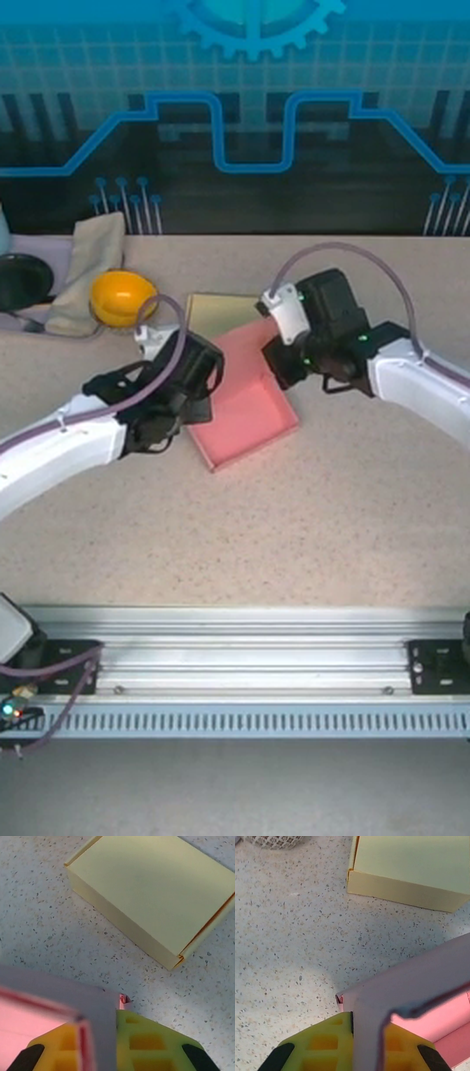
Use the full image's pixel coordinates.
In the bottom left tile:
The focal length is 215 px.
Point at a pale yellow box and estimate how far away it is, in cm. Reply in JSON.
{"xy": [158, 879], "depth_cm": 20.5}
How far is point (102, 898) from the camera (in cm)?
20.7
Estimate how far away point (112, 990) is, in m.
0.215
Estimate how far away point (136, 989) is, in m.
0.215
